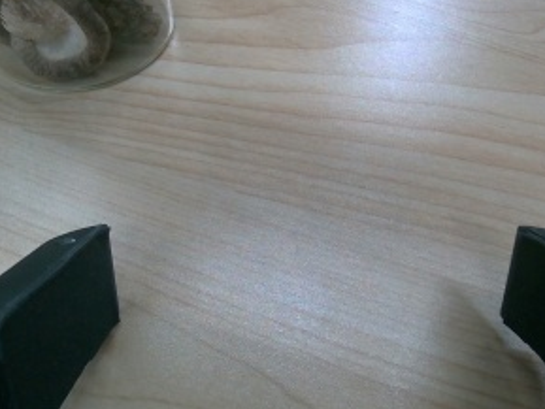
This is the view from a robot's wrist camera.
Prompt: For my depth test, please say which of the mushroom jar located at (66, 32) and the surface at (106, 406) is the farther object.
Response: The mushroom jar located at (66, 32).

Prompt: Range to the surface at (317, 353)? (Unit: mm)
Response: 94 mm.

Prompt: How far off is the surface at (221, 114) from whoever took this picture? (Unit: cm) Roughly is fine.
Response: 13 cm.

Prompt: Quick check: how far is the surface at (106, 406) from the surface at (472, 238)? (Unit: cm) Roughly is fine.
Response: 10 cm.

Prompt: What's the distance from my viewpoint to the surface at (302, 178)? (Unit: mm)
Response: 118 mm.

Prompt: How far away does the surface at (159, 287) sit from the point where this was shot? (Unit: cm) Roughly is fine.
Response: 10 cm.

